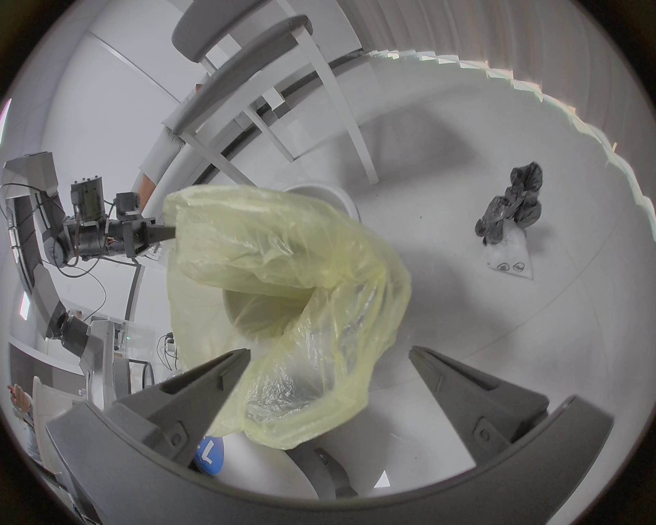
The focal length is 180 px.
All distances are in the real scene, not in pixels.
[INFO] Distance (pixel (x=450, y=268), pixel (x=423, y=200)): 18 cm
[INFO] camera range to pixel (x=270, y=154): 95 cm
[INFO] greater camera distance (pixel (x=450, y=268), pixel (x=425, y=121)): Pixel (x=425, y=121)
[INFO] distance camera to pixel (x=414, y=300): 34 cm
[INFO] farther from viewpoint pixel (x=418, y=230) vs pixel (x=485, y=318): Pixel (x=418, y=230)
[INFO] pixel (x=423, y=200) distance from viewpoint: 40 cm
[INFO] d(pixel (x=425, y=121), pixel (x=418, y=230)): 48 cm
